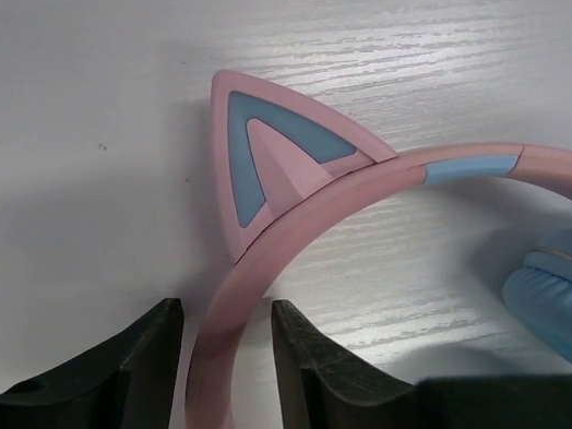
**Question:** Scanning the image right to left, which of the blue earcup or the pink cat-ear headband would the arm reach last?
**Answer:** the pink cat-ear headband

**Question:** Which side border of the image, left or right, has less space between it and the blue earcup?
**Answer:** right

**Question:** If a banner gradually covered the image from the bottom up, which of the pink cat-ear headband or the blue earcup would be hidden first?
**Answer:** the blue earcup

